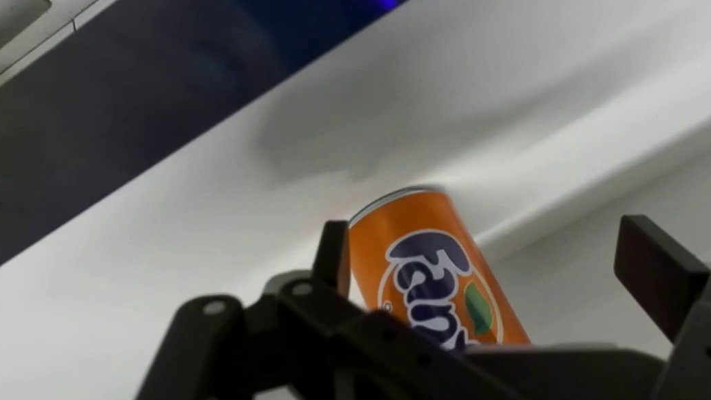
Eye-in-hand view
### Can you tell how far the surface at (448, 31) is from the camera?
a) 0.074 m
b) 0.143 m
b

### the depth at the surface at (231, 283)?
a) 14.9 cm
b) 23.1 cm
b

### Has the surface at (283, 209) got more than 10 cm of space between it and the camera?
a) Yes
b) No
a

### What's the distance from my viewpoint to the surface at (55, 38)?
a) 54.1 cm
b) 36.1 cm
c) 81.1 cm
c

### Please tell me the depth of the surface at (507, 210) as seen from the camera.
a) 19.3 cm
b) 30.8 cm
b

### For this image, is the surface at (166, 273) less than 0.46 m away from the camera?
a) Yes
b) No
a

